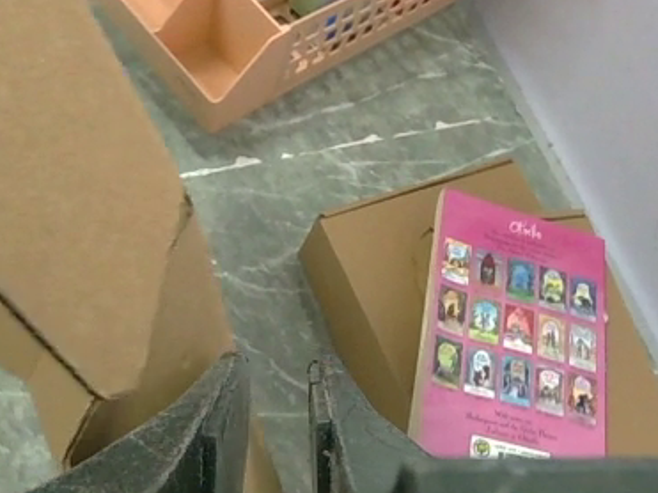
Operator: In an image editor, if I drag the gripper horizontally until it overlaps the pink booklet, which direction, left or right, do I drag?
[a] left [b] right
Robot: b
Operator: Which way should the pink booklet slide to reach the nearer side edge of the photo, right or left?
[a] right [b] left
Robot: a
